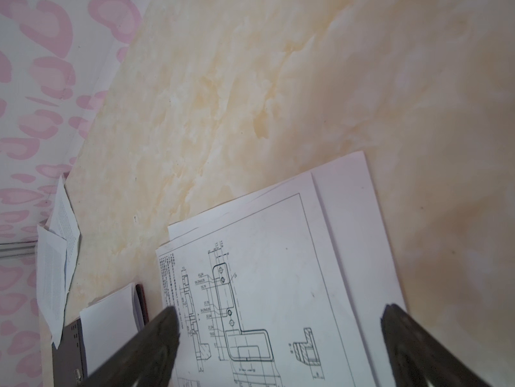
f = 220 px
For alignment with the drawing sheet at (252, 284), is a rightward move of the end effector required? Write 1 for yes and 0 for no.
=> 0
